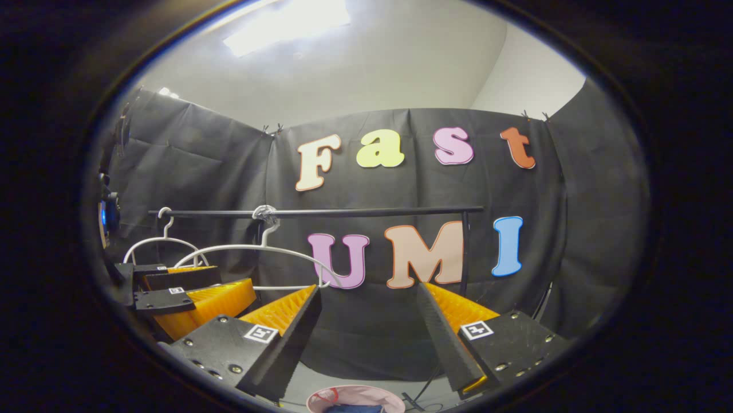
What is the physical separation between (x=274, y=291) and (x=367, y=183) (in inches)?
31.87

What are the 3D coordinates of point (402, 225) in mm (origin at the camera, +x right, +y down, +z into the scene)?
(147, 68, 742)

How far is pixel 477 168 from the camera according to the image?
72.3 centimetres

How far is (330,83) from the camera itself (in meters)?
1.237

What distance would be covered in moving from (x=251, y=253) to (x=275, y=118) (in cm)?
133.5

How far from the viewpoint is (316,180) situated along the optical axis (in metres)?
0.925

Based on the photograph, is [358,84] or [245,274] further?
[358,84]

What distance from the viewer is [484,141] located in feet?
2.431

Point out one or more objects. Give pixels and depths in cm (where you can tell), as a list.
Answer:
- blue clothes (348, 409)
- cable (434, 406)
- rail (343, 213): 36.6 cm
- black post (465, 252): 39.4 cm

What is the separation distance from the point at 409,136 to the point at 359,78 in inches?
38.08

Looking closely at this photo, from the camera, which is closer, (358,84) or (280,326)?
(280,326)

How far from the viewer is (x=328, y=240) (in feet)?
2.697

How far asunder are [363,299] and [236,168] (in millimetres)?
1020

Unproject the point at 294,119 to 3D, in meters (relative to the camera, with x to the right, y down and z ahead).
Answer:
(-0.617, -0.887, 1.273)

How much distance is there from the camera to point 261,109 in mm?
1410

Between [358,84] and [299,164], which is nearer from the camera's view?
[299,164]

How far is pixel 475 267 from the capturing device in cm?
64.6

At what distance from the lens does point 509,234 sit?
1.982ft
